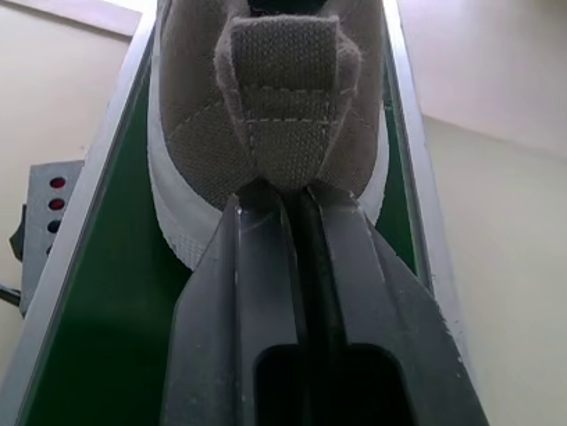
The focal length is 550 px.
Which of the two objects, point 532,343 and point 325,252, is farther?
point 532,343

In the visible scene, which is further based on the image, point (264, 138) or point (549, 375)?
point (549, 375)

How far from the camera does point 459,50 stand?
1.057 feet

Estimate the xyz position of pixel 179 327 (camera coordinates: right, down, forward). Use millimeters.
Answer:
(-13, 14, 67)

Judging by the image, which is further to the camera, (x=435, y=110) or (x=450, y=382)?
(x=435, y=110)

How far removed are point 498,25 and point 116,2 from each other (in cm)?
23.9

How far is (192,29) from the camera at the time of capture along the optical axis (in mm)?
100

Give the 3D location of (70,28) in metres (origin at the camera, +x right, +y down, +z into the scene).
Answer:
(-0.122, -0.105, 0.296)

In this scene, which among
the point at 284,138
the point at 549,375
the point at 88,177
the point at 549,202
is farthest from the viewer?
the point at 549,202

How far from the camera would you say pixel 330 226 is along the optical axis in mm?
83

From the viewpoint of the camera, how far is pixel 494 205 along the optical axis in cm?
24.5

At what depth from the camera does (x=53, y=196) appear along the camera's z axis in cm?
17.1

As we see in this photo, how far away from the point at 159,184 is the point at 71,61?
0.616ft

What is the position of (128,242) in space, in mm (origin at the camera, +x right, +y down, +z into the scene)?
(-40, 8, 141)

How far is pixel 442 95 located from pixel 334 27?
22.9 cm

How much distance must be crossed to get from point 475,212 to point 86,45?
0.215 meters

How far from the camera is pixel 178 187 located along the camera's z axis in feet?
0.383

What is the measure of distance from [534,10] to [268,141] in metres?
0.346

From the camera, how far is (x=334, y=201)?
90 mm

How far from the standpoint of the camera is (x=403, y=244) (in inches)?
5.96

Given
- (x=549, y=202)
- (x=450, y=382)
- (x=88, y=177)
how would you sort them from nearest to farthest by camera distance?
(x=450, y=382)
(x=88, y=177)
(x=549, y=202)

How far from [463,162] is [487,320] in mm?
83

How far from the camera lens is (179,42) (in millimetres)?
103
